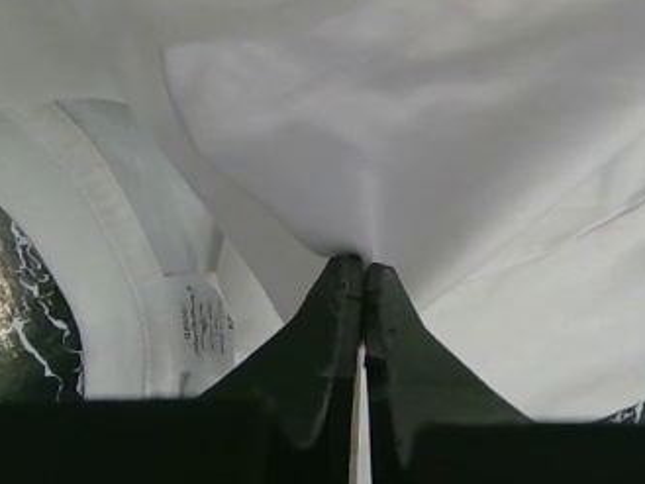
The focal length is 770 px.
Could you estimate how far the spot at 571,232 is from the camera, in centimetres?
~24.7 centimetres
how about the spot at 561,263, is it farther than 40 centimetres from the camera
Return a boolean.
False
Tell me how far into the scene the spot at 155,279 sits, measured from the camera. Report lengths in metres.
~0.206 metres
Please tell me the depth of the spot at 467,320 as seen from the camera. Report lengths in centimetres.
~25.5 centimetres
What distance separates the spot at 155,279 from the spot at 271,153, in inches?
~2.5 inches
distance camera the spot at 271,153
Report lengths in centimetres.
~16.1 centimetres
